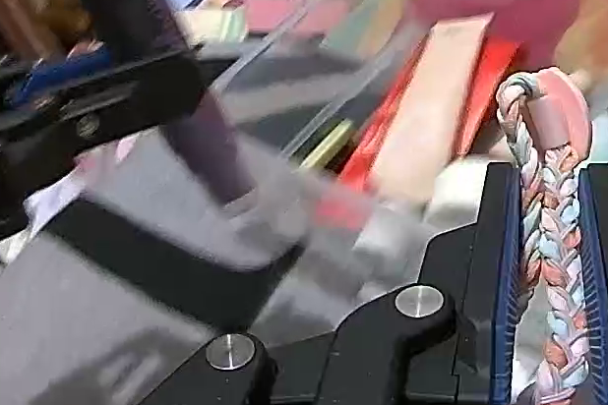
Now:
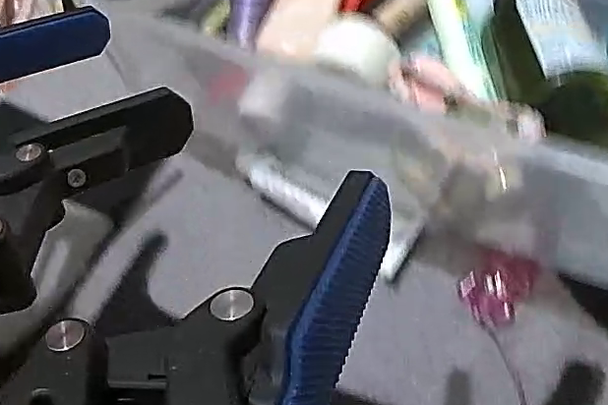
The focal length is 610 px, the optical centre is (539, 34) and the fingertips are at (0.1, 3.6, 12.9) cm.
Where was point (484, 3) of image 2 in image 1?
[605, 138]
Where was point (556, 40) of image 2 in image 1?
out of view
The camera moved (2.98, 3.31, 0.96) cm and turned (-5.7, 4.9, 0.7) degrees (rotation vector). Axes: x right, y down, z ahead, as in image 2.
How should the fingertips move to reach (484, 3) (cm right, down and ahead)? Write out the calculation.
Same point in image 1: (605, 138)
Lens distortion: small
With the camera's turn undone = (605, 138) rotated by (5.7, -4.9, -0.7) degrees = (553, 75)
Shift in y = 75 - 3 = 72 px
Pixels from centre = 75 - 34 = 41 px
Depth = (focal length * move down - pixels from centre * move ahead) / shift = (610 * 3.31 - 41 * 0.96) / 72 = (2019.1 - 39.36) / 72 = 1979.74 / 72 = 27.5 cm
Right of the camera = (x - centre x) * depth / focal length = (484 - 539) * 27.5 / 610 = -2.5 cm
Down from the camera = (y - centre y) * depth / focal length = (3 - 34) * 27.5 / 610 = -1.4 cm
Offset = (right, down, depth) - fingertips = (-2.5, -1.4, 27.5) - (0.1, 3.6, 12.9) = (-2.6, -5.0, 14.6) cm
Would the fingertips close on that exact spot? no
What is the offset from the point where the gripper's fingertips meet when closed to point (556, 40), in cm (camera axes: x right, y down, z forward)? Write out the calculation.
Same point in image 1: out of view, so can't triangulate
Depth ~ 20.9 cm
Right of the camera = (x - centre x) * depth / focal length = (556 - 539) * 20.9 / 610 = 0.6 cm
Down from the camera = (y - centre y) * depth / focal length = (40 - 34) * 20.9 / 610 = 0.2 cm
Offset = (right, down, depth) - fingertips = (0.6, 0.2, 20.9) - (0.1, 3.6, 12.9) = (0.5, -3.4, 8.0) cm
Would the fingertips close on that exact spot? no
